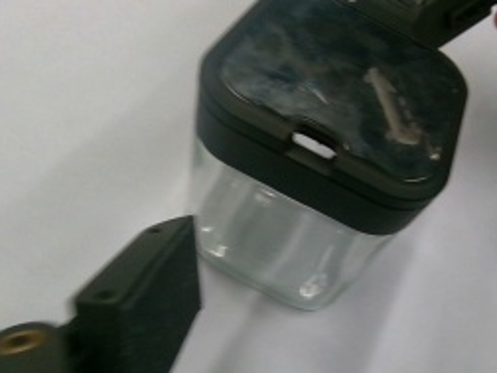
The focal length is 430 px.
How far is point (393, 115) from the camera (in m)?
0.12
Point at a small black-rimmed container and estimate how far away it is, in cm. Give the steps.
Location: (334, 101)
Endpoints: (199, 94), (422, 208)
Apparent size = sqrt((422 - 199)^2 + (208 - 94)^2) = 250 px
Physical size ≈ 6.6 cm
Distance = focal length * physical size / apparent size = 430 * 6.6 / 250 = 11.4 cm
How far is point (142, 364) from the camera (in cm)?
7.1
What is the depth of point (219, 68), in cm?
11.5
